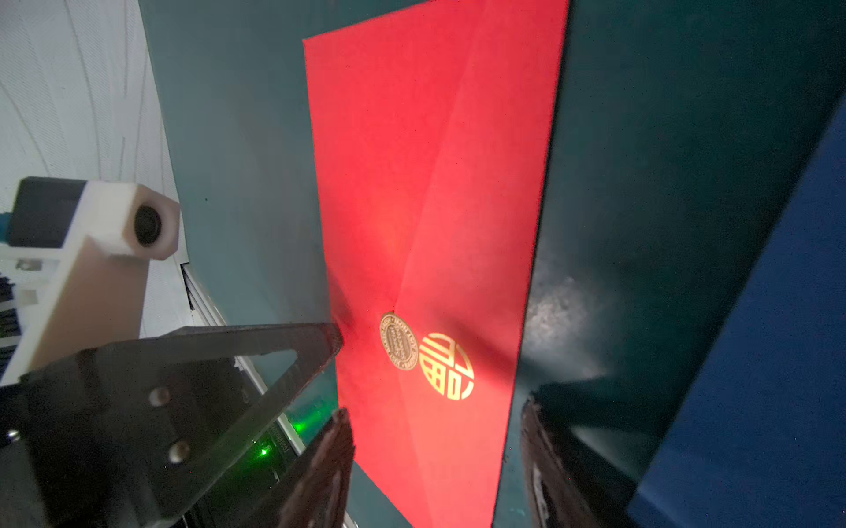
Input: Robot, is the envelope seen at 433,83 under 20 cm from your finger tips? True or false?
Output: True
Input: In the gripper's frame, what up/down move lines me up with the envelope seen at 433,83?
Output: Up by 9.2 cm
